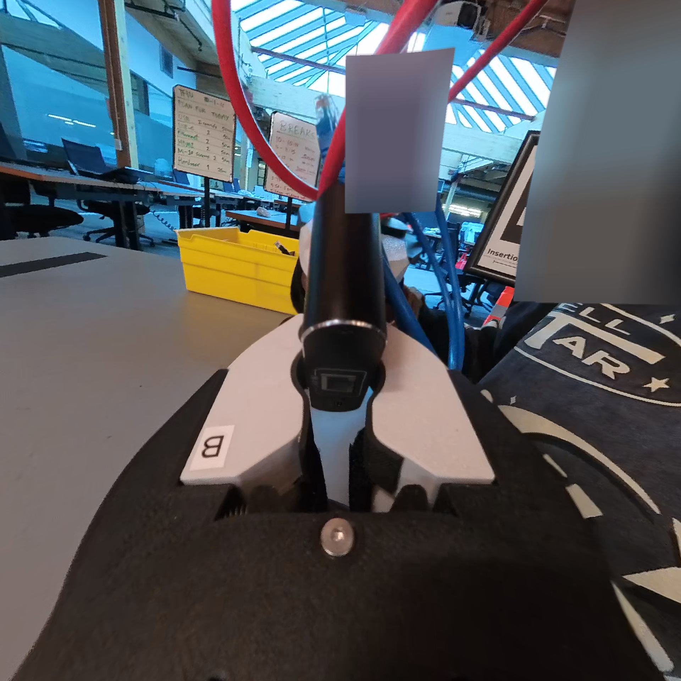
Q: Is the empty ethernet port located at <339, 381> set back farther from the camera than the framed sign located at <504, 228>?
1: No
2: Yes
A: 1: No
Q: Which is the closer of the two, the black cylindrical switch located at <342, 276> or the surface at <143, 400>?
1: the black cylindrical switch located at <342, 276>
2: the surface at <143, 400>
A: 1: the black cylindrical switch located at <342, 276>
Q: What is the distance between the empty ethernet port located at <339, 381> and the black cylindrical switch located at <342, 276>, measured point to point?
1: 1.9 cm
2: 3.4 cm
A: 2: 3.4 cm
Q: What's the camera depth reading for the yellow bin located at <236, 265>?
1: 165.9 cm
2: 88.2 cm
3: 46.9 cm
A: 3: 46.9 cm
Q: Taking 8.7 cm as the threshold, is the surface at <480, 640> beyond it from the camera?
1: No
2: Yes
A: 1: No
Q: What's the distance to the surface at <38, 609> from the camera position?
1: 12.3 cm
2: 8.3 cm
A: 1: 12.3 cm
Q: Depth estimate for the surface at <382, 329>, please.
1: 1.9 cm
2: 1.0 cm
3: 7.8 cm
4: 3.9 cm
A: 3: 7.8 cm
